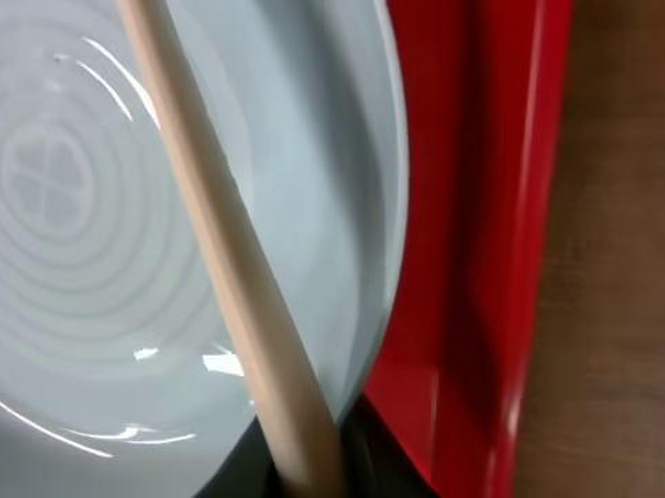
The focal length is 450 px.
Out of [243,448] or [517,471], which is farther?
[517,471]

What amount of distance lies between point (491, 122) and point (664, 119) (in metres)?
0.031

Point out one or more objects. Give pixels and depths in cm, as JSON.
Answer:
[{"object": "plate", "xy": [57, 208], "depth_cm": 11.5}]

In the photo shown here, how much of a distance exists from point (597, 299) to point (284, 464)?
0.073 meters

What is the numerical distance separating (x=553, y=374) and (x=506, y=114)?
5.9 cm

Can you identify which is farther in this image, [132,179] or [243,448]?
[132,179]

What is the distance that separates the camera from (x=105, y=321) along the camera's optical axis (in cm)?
12.1

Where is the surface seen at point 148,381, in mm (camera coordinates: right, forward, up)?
(-51, 122, -37)

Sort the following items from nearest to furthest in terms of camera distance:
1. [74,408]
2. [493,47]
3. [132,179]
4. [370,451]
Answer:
1. [370,451]
2. [493,47]
3. [132,179]
4. [74,408]

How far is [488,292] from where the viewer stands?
95mm

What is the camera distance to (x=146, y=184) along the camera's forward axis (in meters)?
0.107

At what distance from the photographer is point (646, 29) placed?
8.3 centimetres

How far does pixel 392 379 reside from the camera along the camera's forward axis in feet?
0.361

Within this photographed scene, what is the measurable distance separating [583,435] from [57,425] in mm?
145

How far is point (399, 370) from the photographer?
4.28 inches

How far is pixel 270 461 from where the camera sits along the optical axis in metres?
0.063

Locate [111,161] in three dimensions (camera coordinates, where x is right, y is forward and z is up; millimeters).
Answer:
(-54, 108, 22)

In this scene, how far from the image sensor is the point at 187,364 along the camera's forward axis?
0.386ft
